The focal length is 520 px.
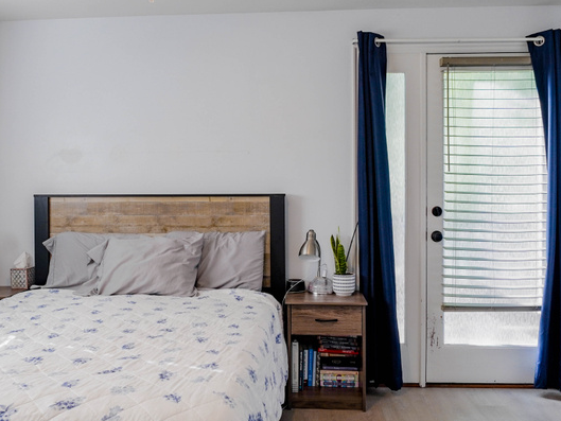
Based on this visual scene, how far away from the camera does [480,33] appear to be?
133 inches

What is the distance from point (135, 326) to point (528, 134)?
2654mm

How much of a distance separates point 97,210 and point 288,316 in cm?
146

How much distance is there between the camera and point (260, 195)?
3.39 metres

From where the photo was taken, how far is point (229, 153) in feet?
11.3

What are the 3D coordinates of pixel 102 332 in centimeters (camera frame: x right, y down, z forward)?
(-79, 54, 227)

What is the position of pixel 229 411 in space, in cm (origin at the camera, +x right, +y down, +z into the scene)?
(-15, 58, 152)

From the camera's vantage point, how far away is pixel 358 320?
3.00 m

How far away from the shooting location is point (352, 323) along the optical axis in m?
3.00

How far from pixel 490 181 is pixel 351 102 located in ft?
3.34

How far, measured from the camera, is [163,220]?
3378 mm

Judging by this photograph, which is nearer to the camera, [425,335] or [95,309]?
[95,309]

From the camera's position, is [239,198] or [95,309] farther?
[239,198]

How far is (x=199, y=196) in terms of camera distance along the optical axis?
3393 mm

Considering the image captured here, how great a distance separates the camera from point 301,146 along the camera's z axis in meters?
3.42

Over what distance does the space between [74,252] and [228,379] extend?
6.26 ft

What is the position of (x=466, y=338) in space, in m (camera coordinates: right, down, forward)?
(1.19, 0.82, 3.45)

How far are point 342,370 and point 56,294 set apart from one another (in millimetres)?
1754

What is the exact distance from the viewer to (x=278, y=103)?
3418 millimetres

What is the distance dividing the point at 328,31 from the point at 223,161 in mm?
1104
